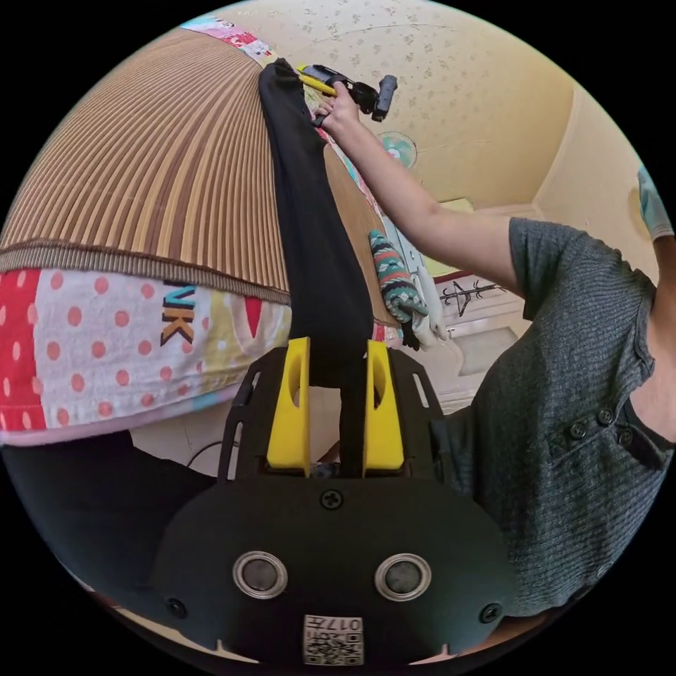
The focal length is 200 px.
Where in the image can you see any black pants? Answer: (x=310, y=232)
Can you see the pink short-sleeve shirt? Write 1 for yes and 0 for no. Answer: 0
